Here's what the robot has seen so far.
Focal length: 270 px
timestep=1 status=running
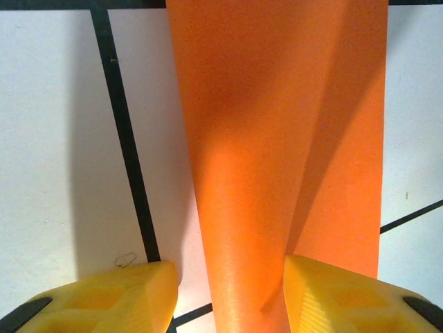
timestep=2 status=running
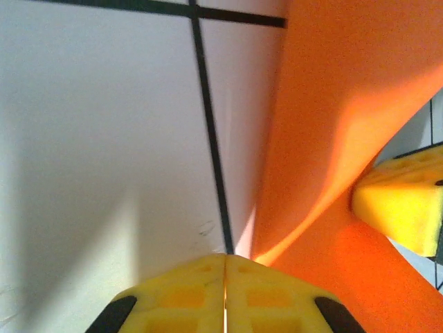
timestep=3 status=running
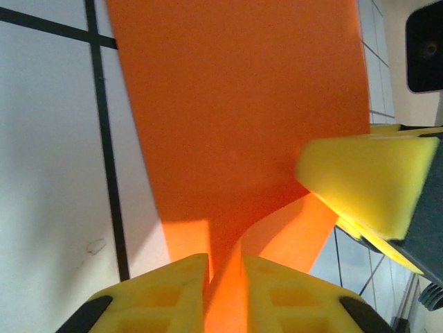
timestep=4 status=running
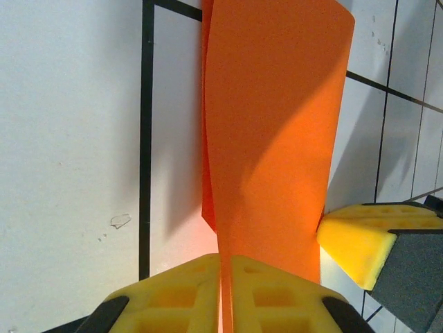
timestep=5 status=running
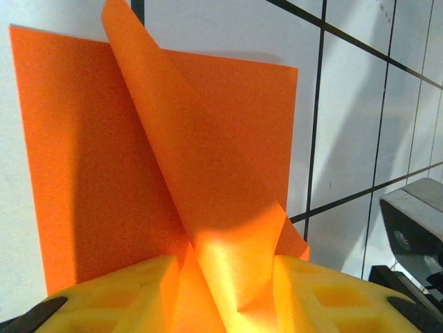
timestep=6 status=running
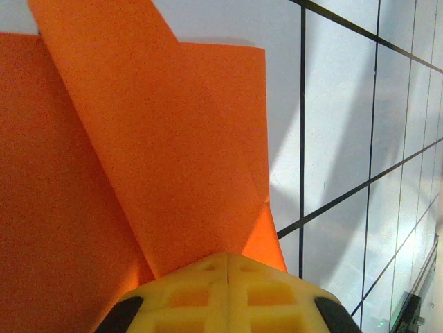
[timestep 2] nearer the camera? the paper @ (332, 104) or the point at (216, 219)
Closer: the point at (216, 219)
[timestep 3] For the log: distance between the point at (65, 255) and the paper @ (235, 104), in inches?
Roughly 3.8in in a straight line.
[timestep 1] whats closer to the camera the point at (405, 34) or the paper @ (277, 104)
The paper @ (277, 104), it seems.
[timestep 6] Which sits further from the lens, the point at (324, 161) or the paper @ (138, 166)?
It would be the point at (324, 161).
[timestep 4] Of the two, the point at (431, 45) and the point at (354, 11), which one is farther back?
The point at (431, 45) is further.
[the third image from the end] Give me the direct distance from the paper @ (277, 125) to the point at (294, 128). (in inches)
0.5in or so.
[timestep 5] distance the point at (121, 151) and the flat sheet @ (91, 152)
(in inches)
Somewhere around 0.3in.
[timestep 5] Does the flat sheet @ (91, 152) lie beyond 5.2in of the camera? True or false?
false
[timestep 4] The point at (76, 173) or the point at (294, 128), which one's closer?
It looks like the point at (76, 173) is nearer.
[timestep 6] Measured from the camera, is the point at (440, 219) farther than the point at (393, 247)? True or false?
true
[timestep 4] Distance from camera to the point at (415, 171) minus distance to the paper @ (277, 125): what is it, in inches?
Roughly 6.3in.
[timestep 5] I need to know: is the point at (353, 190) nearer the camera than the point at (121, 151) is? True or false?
false
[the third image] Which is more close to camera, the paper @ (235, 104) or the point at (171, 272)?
That's the point at (171, 272).
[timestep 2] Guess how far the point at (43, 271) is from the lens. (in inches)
Depth: 2.6in.
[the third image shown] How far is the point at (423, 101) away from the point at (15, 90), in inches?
~26.7in
